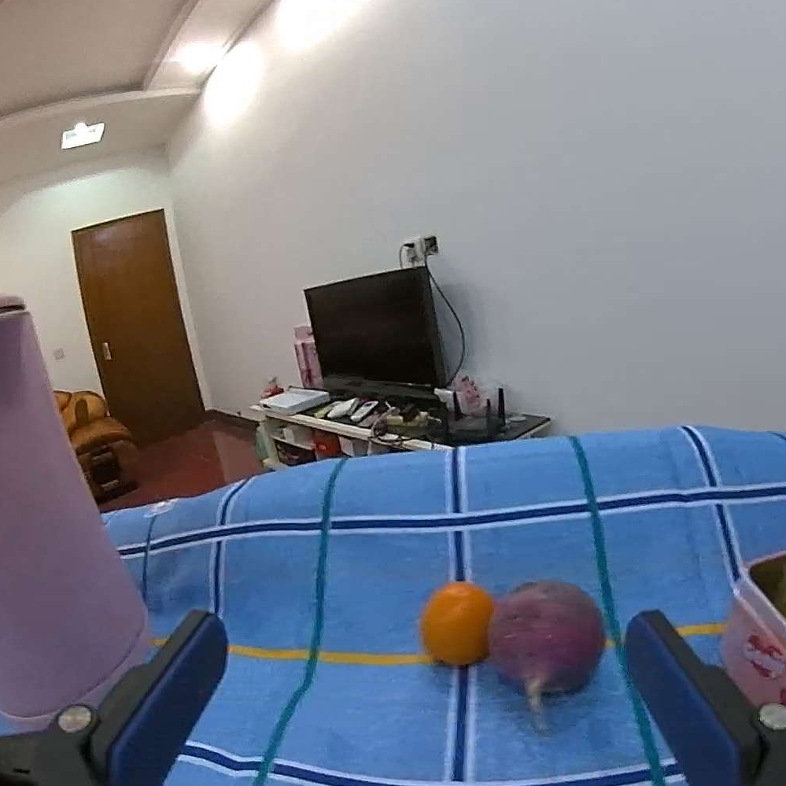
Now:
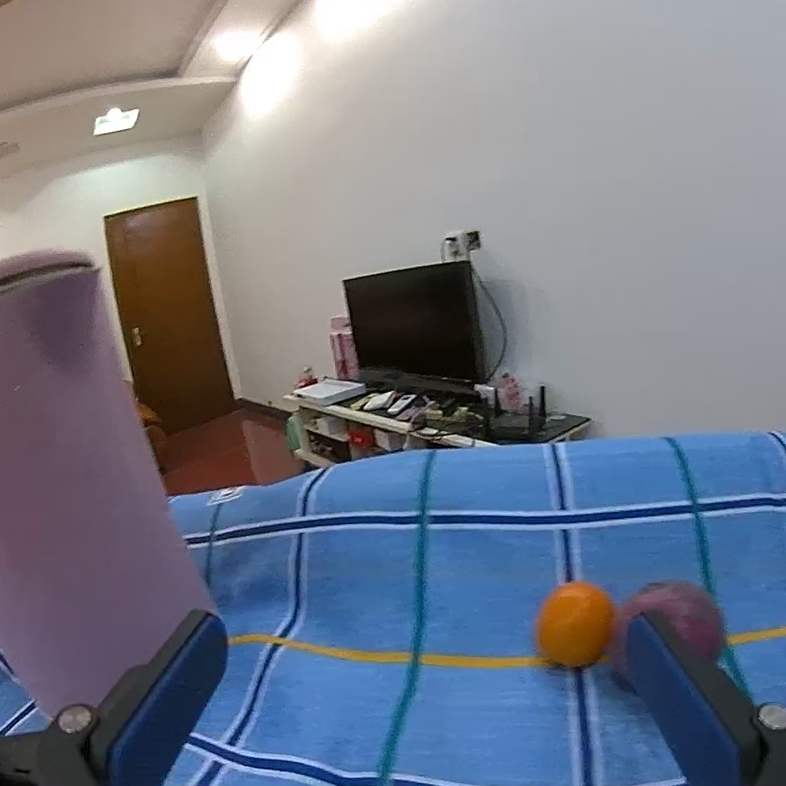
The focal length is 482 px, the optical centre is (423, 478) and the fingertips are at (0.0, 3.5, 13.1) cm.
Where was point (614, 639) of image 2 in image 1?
[489, 638]
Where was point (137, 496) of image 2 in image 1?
[72, 516]
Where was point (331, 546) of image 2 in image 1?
[245, 552]
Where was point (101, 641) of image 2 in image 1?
[42, 643]
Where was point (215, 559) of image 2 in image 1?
[150, 567]
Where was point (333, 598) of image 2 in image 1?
[246, 601]
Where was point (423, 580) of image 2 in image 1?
[323, 582]
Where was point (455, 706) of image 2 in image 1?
[341, 700]
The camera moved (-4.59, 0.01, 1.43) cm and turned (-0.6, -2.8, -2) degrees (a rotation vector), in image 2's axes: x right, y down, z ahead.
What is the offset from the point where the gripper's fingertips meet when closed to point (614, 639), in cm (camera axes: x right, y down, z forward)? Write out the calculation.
In image 1: (489, 638)
Lens distortion: too large to triangulate
Depth ≈ 19.0 cm
Right of the camera ≈ 8.3 cm
Down from the camera ≈ 7.0 cm
From the fingertips = (right, down, depth) - fingertips = (8.3, 7.0, 19.0) - (0.0, 3.5, 13.1) = (8.3, 3.5, 5.9) cm
Between the fingers? no
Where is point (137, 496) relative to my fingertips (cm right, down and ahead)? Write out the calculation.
In image 1: (72, 516)
Lens distortion: too large to triangulate
Depth ≈ 20.1 cm
Right of the camera ≈ -13.7 cm
Down from the camera ≈ 0.9 cm
From the fingertips = (right, down, depth) - fingertips = (-13.7, 0.9, 20.1) - (0.0, 3.5, 13.1) = (-13.7, -2.6, 7.0) cm
Between the fingers? no
